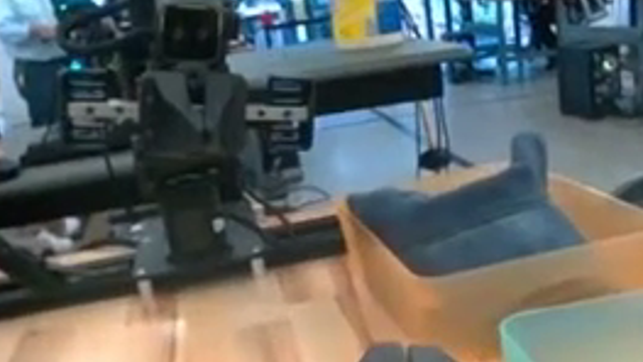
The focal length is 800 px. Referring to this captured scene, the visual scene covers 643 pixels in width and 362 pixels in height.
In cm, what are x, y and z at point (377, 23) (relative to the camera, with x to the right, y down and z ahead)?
(8.6, -23.4, 121.0)

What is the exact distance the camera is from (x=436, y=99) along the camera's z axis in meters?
1.15

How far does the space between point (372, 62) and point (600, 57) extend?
4069 millimetres

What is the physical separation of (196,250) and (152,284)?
0.176 feet

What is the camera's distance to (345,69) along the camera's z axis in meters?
1.06

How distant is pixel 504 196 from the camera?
0.60 metres

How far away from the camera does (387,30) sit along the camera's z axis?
1225mm

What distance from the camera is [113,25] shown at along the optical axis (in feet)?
2.10

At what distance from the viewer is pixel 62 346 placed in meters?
0.65

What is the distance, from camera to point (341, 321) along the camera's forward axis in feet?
2.02

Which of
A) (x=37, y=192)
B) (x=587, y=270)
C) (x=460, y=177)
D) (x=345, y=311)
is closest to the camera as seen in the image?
(x=587, y=270)

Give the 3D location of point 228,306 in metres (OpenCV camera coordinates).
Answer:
(-0.079, 0.109, 0.678)

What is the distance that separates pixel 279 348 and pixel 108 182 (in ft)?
1.80

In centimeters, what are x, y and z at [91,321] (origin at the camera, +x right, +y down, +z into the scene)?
(-20.2, 12.4, 69.3)

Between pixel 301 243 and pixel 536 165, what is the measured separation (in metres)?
0.25

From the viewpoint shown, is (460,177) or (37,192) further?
(37,192)

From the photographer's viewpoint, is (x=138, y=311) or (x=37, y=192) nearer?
(x=138, y=311)

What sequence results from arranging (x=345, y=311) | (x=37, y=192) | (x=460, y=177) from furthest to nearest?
1. (x=37, y=192)
2. (x=460, y=177)
3. (x=345, y=311)

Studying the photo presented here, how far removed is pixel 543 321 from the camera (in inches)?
16.55

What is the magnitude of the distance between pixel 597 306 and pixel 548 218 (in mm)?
165

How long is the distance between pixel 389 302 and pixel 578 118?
4.67m

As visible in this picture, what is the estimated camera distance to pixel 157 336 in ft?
2.10

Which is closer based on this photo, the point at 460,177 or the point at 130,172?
the point at 460,177
